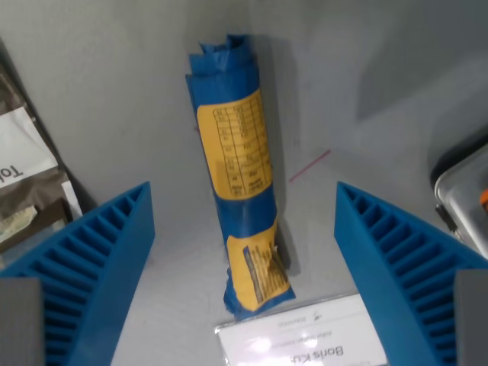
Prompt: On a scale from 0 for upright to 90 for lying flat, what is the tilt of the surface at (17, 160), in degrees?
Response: 87

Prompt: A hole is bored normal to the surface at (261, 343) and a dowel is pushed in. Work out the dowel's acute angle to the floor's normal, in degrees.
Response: 1

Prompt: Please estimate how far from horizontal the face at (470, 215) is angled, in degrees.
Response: 1

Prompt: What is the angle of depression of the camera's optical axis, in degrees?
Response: 68

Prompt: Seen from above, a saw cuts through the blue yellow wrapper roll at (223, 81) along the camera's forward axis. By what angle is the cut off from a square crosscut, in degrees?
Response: 80

